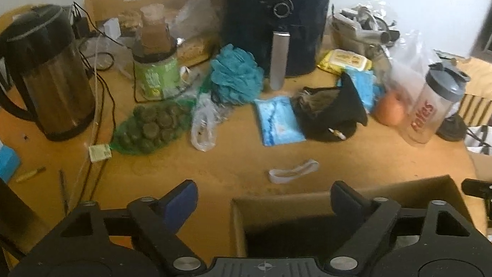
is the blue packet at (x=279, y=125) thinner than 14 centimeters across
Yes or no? yes
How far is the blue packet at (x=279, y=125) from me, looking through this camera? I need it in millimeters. 496 millimeters
